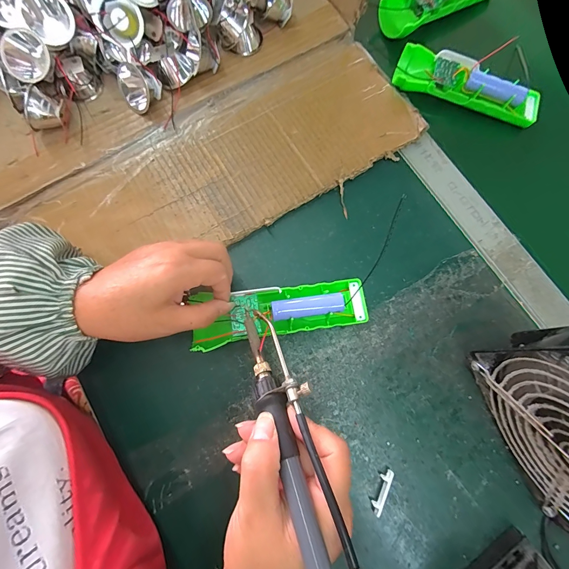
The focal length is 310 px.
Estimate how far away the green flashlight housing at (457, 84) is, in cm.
34.3
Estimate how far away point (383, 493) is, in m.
0.261
